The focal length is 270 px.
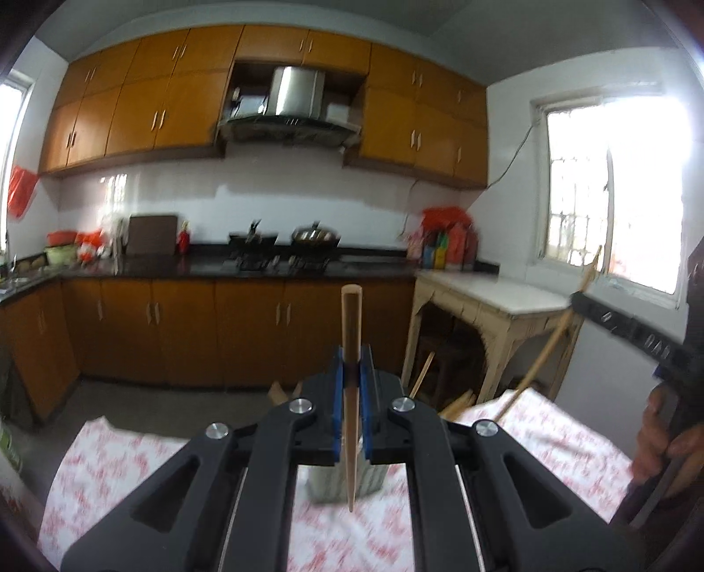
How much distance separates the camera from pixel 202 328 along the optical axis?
52.12 inches

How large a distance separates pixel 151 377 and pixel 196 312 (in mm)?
587

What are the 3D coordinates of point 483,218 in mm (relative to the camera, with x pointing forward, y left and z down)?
(2021, -1106, -570)

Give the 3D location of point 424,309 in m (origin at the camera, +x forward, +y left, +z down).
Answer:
(1.626, -0.452, 0.136)

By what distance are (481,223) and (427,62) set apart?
1.426 meters

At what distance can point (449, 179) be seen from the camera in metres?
1.916

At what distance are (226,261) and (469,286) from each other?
1.400 meters

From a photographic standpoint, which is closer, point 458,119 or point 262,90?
point 262,90

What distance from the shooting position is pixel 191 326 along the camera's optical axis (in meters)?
1.299

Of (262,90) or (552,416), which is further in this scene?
(262,90)

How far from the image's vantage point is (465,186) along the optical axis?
2.052 m

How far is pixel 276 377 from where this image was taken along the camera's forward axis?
1544mm

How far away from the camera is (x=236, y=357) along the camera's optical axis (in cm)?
142.9

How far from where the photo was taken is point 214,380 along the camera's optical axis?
4.657 ft

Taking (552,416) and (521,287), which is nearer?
(552,416)

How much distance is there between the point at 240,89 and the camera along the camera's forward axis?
1488mm

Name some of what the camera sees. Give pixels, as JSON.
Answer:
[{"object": "wooden chopstick", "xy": [351, 396]}, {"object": "pale ribbed utensil holder", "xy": [341, 482]}, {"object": "red-and-white patterned tablecloth", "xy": [132, 466]}]

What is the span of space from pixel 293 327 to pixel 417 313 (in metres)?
0.742
